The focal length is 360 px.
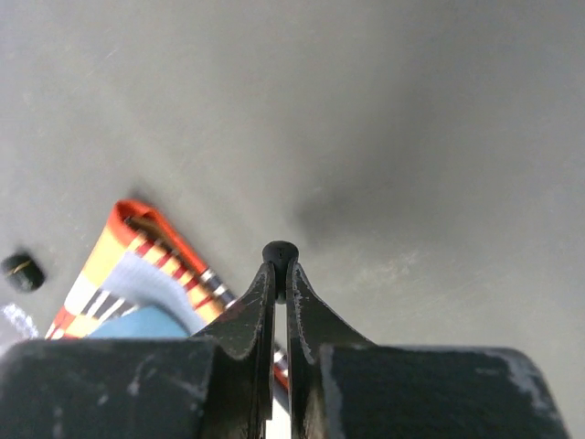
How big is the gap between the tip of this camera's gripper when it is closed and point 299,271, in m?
0.018

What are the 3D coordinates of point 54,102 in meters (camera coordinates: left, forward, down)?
(0.148, 0.220, -0.074)

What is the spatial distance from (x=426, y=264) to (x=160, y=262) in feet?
0.494

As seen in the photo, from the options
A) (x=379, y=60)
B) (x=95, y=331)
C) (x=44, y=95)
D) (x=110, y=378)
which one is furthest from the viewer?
(x=95, y=331)

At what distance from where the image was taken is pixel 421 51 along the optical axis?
10.9 cm

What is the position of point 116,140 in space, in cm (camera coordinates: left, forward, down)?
(10.2, 20.6, -4.7)

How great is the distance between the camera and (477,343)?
0.487 feet

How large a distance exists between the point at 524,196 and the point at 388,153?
1.80 inches

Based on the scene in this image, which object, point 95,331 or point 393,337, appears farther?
point 95,331

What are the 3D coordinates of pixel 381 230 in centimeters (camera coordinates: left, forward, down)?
(-3.6, 14.6, 0.3)

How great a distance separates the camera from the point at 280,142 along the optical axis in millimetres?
150

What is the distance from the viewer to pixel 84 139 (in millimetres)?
222

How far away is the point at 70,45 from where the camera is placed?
0.615ft

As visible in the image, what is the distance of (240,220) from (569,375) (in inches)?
6.03

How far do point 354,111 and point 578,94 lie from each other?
2.52 inches

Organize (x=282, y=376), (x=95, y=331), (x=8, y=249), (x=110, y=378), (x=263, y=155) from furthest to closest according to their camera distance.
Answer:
(x=8, y=249), (x=95, y=331), (x=263, y=155), (x=282, y=376), (x=110, y=378)

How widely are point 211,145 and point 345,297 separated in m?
0.097

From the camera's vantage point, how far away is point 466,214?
0.126 metres

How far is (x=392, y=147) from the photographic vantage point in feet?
0.418

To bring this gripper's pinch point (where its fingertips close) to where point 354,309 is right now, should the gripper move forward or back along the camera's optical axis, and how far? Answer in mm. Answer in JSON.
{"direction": "forward", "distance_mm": 26}

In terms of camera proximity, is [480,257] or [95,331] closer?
[480,257]

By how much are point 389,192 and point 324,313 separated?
2.46 inches

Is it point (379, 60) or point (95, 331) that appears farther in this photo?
point (95, 331)

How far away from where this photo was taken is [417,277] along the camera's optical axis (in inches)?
5.84

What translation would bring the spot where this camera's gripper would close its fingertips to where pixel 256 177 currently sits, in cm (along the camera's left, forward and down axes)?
(1.3, 1.7, -4.1)

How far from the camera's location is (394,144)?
0.415 feet

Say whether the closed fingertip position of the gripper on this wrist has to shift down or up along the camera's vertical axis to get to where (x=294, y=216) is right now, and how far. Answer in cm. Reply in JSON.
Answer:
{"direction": "up", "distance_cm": 2.3}
